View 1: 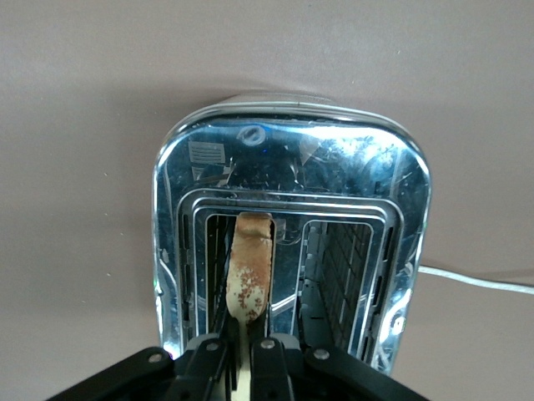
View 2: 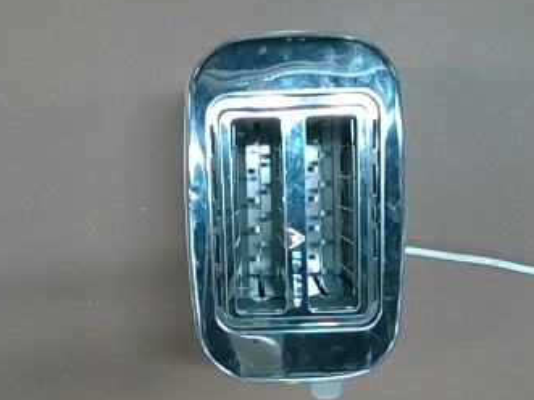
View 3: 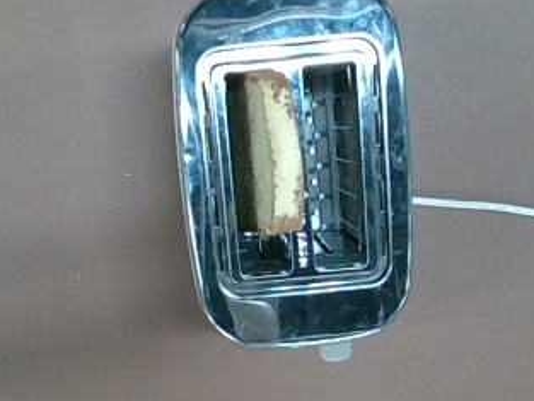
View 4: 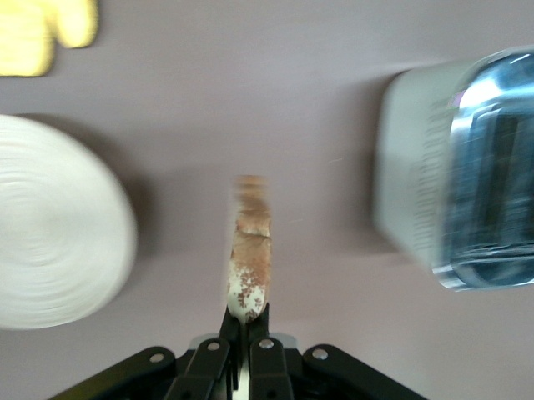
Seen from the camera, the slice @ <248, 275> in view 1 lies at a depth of 144 millimeters.
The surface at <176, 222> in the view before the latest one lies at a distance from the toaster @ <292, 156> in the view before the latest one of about 251 millimeters.
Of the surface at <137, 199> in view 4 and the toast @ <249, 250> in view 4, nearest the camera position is the toast @ <249, 250> in view 4.
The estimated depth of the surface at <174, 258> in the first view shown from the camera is 181 millimeters.
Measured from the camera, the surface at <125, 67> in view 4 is 422 millimeters away.
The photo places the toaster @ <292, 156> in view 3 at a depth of 406 millimeters.
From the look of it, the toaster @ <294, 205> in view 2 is 459 millimeters from the camera.
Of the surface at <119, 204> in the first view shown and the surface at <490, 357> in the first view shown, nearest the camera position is the surface at <119, 204> in the first view shown.
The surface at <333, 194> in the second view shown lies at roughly 513 millimeters from the camera.
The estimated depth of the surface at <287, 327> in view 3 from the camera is 463 millimeters.
